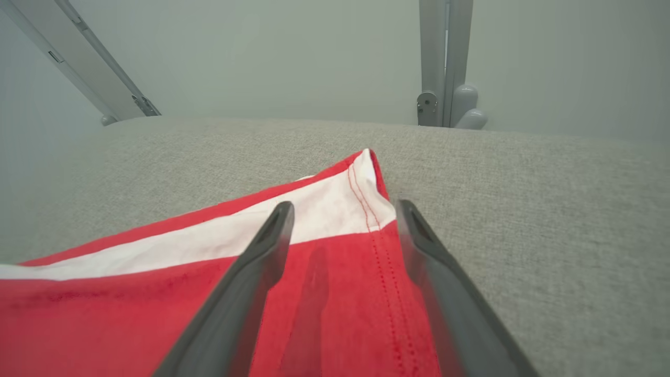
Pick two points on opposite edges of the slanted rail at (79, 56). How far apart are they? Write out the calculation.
Real size ≈ 15.0 cm
Edges: (62, 72), (99, 40)
Apparent size = √((99 − 62)² + (72 − 40)²) = 49 px
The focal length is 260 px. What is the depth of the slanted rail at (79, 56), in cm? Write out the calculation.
Depth = focal length × real size / apparent size = 260 × 15.0 / 49 = 79.6 cm
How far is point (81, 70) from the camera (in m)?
0.78
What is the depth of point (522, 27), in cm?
34.4
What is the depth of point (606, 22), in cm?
29.9
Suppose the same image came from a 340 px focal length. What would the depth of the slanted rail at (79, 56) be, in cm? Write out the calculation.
Depth = focal length × real size / apparent size = 340 × 15.0 / 49 = 104.1 cm
